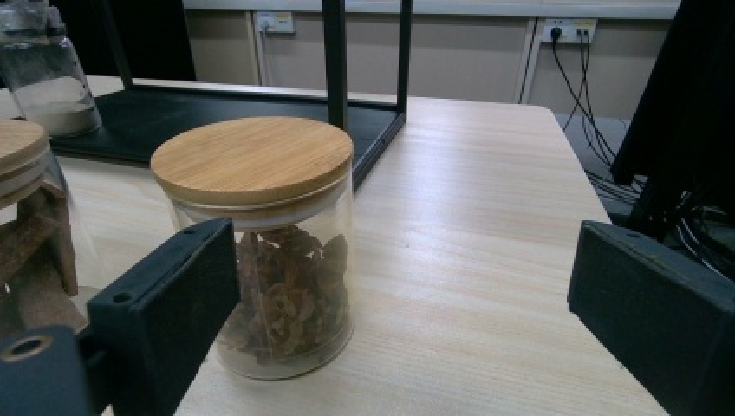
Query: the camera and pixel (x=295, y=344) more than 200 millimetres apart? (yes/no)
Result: No
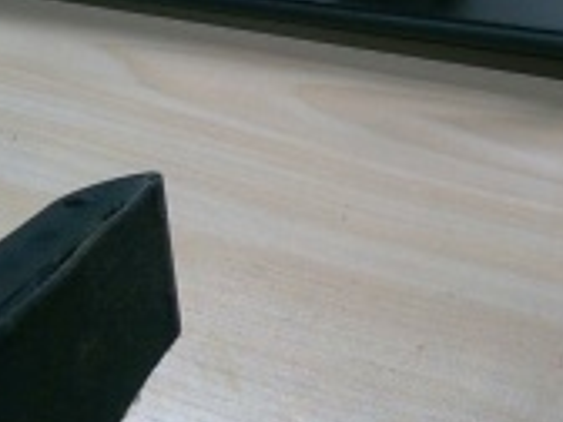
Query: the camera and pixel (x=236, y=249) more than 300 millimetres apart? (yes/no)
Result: No
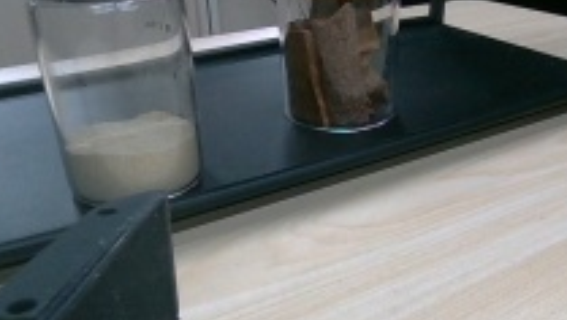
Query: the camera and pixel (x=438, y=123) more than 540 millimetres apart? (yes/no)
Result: No
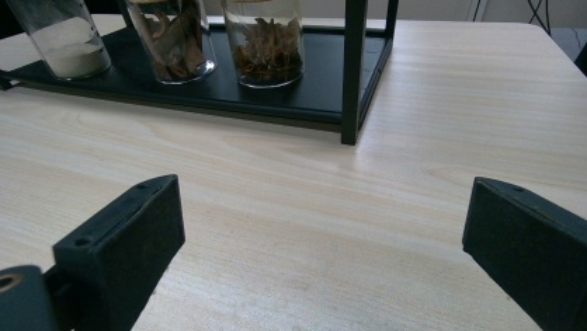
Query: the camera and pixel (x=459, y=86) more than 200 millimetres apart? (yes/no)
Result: Yes
